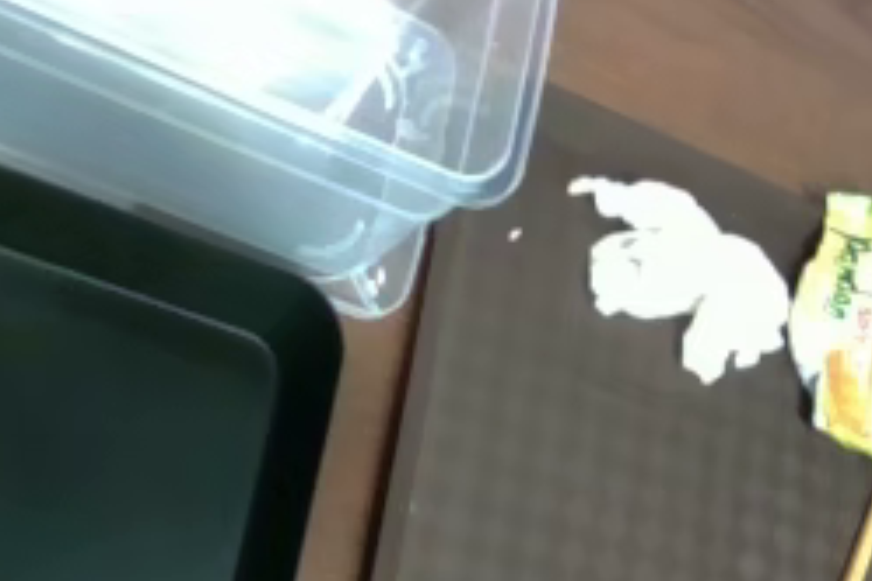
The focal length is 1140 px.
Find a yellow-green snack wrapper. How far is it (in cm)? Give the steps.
Location: (859, 278)
Endpoints: (838, 440), (867, 196)
Span in the image = √((867 − 838)² + (440 − 196)²) = 246 px
True span ≈ 11.7 cm
Distance from the camera = focal length × true span / span in the image = 1140 × 11.7 / 246 = 54.2 cm
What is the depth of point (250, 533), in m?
0.403
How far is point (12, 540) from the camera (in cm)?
37.4
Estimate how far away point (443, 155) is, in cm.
41.6
